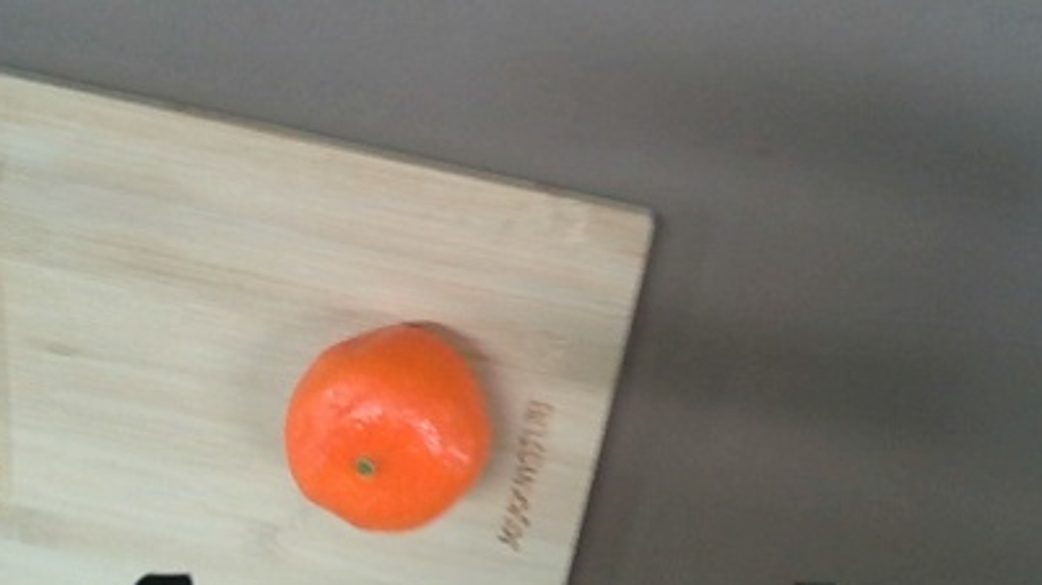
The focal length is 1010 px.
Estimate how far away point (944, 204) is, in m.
0.382
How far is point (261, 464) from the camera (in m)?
0.417
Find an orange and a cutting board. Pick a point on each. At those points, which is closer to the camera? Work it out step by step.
Orange: pixel (391, 425), depth ≈ 35.1 cm
Cutting board: pixel (157, 323), depth ≈ 40.0 cm
Compare the depths: 35.1 < 40.0
Answer: orange
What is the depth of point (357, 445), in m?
0.351
